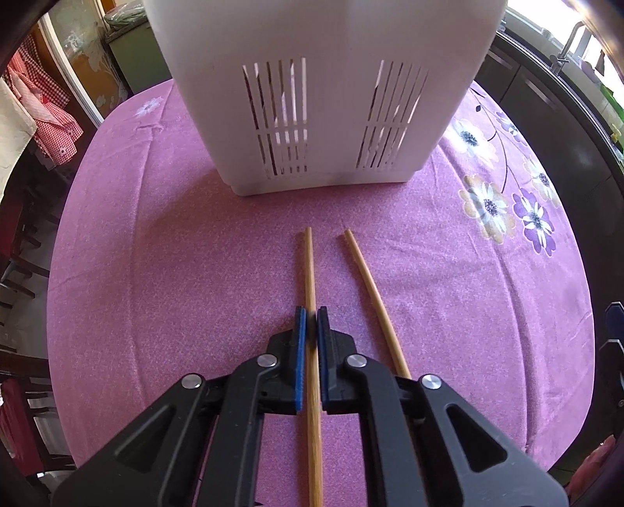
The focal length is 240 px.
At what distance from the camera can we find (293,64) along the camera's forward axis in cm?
6.9

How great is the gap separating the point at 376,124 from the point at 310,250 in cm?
7.9

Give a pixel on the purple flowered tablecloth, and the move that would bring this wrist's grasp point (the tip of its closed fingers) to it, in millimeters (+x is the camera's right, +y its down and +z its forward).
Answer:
(156, 242), offset (-109, -44, 15)

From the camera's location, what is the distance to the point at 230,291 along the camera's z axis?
0.442ft

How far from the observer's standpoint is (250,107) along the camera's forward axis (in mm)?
86

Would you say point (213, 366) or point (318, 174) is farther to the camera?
point (318, 174)

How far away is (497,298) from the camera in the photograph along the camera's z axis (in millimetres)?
131

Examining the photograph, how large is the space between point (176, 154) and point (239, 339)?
6.41 inches

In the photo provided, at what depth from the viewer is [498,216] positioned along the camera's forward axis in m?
0.15

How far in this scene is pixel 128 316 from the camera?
0.418 ft

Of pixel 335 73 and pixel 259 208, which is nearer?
pixel 335 73

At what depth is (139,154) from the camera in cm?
17.8

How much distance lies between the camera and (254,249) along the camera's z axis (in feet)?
0.47

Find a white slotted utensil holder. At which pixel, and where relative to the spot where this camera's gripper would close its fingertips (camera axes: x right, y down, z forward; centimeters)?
(312, 98), offset (0.1, -10.1, -4.5)

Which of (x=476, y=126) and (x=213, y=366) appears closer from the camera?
(x=213, y=366)

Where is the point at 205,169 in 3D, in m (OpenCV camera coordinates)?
(-0.081, -0.068, 0.166)

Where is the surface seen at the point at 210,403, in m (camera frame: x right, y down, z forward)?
(-0.032, 0.048, 0.062)

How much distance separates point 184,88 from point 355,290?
0.439ft

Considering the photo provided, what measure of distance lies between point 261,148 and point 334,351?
0.10 meters
